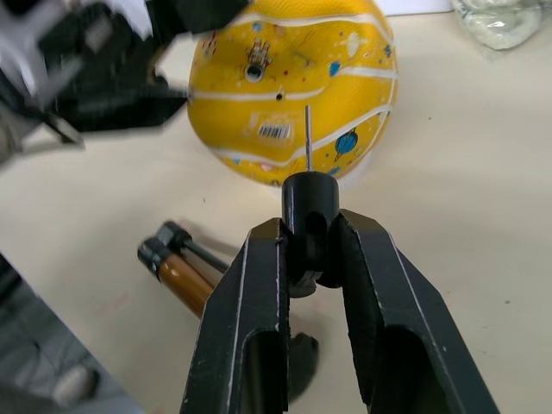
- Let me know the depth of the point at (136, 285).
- The depth is 31.2 centimeters.
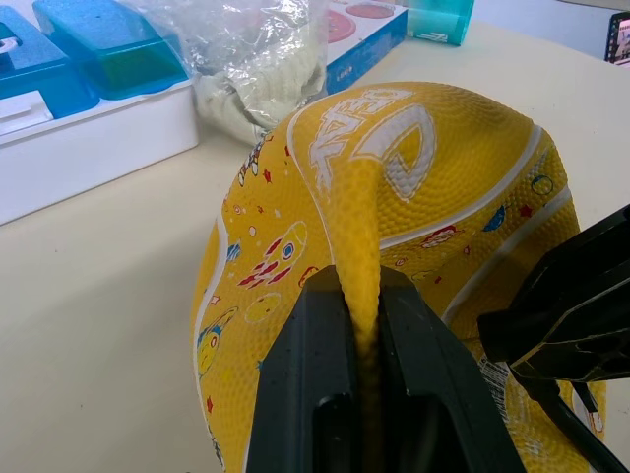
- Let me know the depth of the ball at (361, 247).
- The depth is 7.2 centimeters.
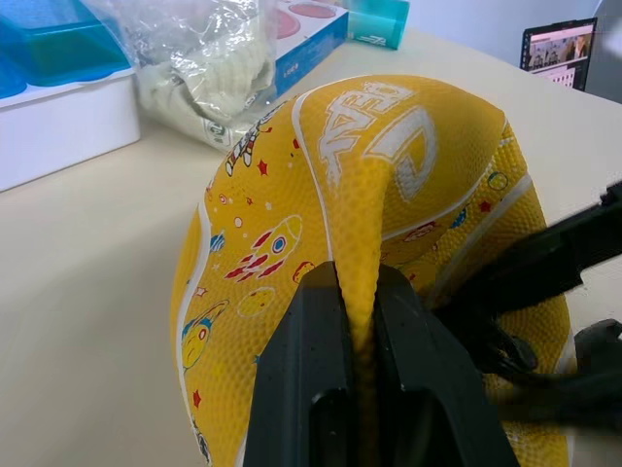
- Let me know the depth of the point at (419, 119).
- The depth is 9.7 centimeters.
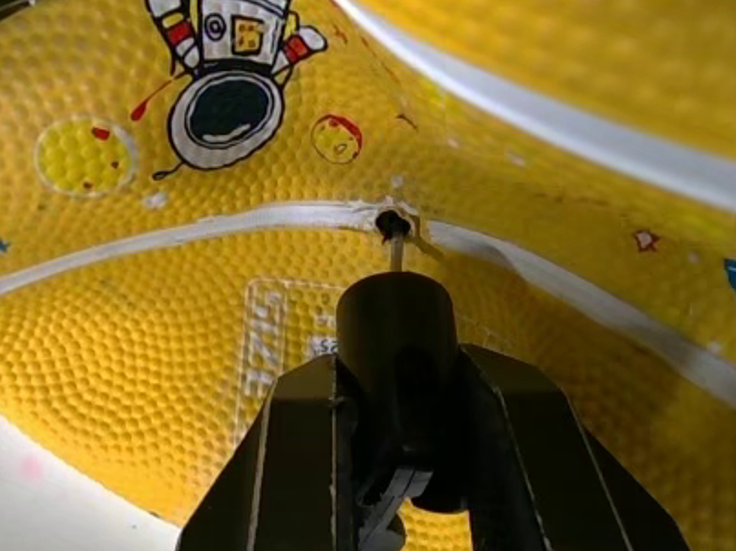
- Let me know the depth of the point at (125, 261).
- The depth is 11.5 centimeters.
